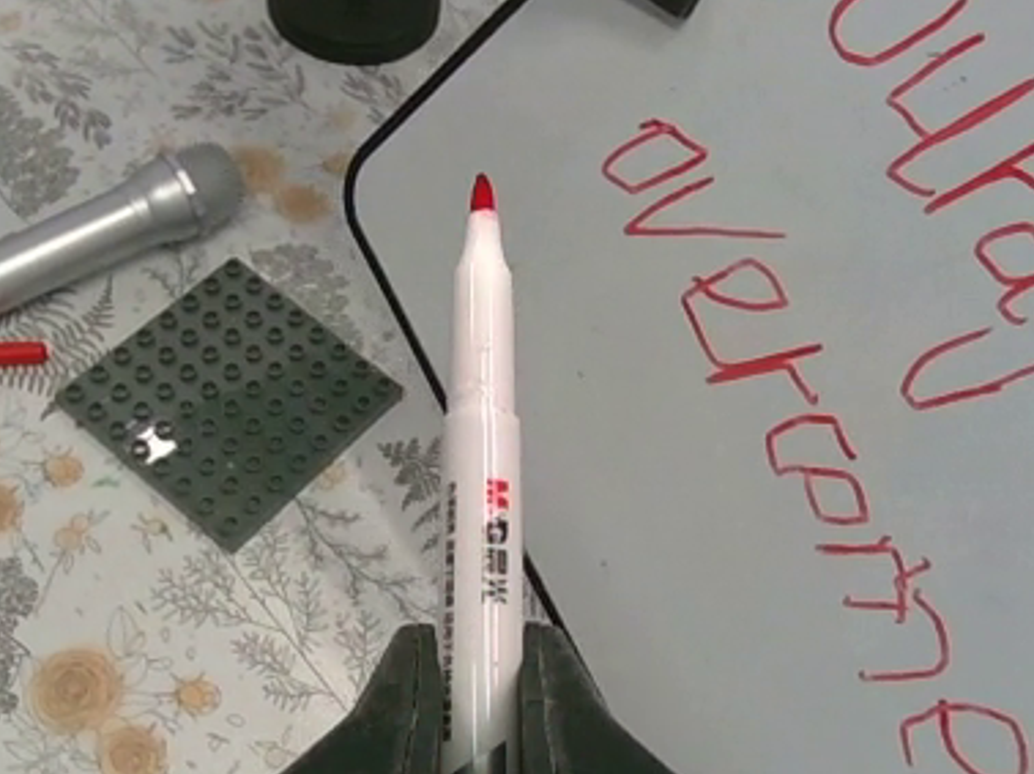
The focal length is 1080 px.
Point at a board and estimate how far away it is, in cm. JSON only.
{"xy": [945, 307], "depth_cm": 31.9}
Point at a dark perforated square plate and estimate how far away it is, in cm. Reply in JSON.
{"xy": [233, 397], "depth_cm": 56.4}
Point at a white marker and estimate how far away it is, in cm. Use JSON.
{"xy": [482, 433], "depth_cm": 13.1}
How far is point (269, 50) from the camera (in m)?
0.69
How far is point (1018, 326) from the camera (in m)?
0.31
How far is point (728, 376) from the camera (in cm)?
36.1
